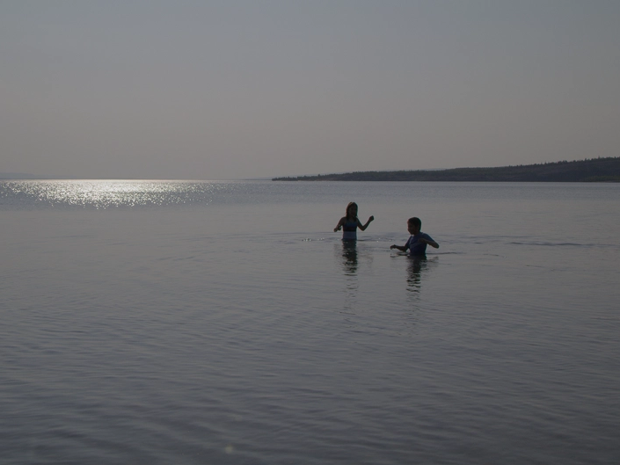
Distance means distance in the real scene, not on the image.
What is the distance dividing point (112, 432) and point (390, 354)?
14.6 feet

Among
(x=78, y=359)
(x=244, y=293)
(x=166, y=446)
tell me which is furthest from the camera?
(x=244, y=293)

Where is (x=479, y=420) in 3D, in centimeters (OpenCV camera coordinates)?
(176, 196, 752)

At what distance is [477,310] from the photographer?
1381 centimetres

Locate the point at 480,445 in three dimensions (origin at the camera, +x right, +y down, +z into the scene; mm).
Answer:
(1620, 2025, 6882)

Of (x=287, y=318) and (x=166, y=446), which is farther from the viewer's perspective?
(x=287, y=318)

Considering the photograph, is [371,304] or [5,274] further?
[5,274]

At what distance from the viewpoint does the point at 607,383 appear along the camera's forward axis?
8870 millimetres

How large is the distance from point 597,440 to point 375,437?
7.01 feet

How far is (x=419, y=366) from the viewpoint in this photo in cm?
957

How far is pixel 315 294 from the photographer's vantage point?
15911mm

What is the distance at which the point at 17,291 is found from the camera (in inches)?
621

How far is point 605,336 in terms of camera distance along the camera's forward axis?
11544 mm

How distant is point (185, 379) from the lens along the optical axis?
8.89 meters

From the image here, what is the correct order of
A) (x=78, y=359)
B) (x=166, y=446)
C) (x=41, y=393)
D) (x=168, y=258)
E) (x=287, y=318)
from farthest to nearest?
1. (x=168, y=258)
2. (x=287, y=318)
3. (x=78, y=359)
4. (x=41, y=393)
5. (x=166, y=446)

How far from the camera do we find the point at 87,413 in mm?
7605

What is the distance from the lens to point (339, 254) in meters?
25.1

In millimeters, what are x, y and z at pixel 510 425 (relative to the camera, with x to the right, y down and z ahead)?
(2045, 1969, 7405)

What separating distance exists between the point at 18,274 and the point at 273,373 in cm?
1187

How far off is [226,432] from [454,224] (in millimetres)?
35527

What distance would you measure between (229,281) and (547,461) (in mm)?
11938

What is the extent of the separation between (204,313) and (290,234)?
21.2 meters

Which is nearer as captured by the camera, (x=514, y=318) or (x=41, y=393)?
(x=41, y=393)
